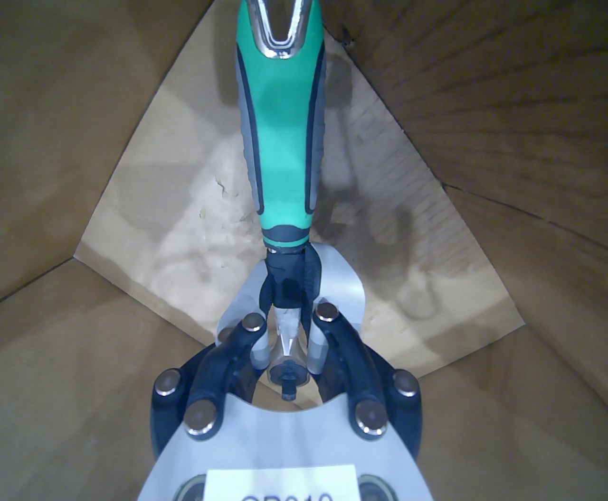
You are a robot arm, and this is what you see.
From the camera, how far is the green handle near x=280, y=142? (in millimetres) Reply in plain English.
Around 74 millimeters.
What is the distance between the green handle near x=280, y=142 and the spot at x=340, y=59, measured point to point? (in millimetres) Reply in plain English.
Estimated: 70 millimeters.
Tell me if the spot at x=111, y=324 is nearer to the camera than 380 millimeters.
yes
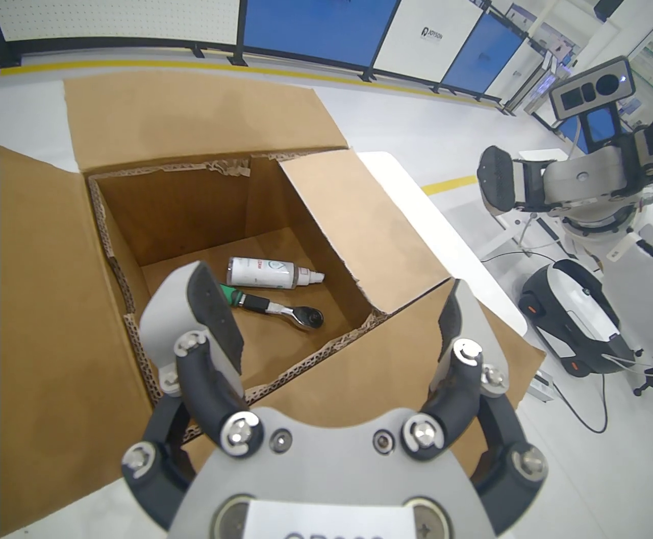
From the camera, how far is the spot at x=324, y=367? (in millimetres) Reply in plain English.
Around 183 millimeters.
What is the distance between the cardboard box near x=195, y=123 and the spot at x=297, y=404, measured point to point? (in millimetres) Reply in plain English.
Estimated: 291 millimeters.
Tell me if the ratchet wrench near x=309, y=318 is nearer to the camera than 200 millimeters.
no
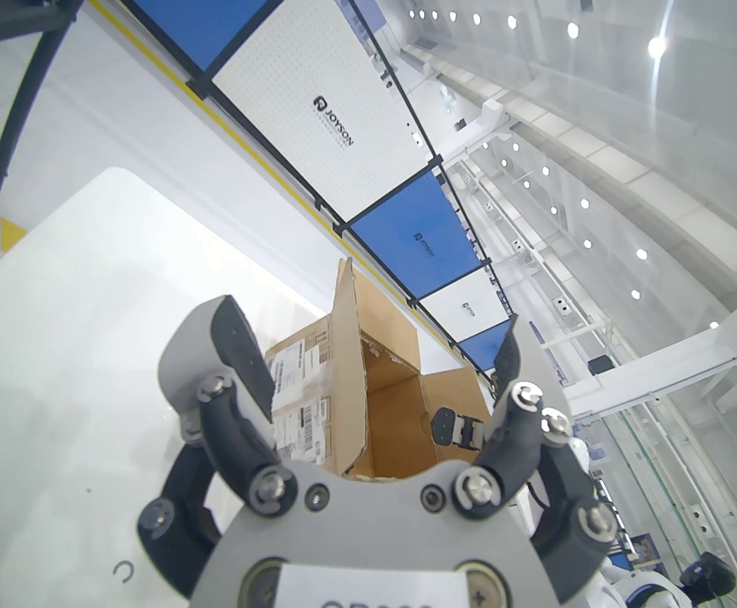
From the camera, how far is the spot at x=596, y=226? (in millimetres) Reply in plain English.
Around 5381 millimeters.
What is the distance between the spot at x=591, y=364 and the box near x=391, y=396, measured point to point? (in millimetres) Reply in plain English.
Estimated: 6418 millimeters.
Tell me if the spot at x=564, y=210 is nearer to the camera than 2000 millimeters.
no
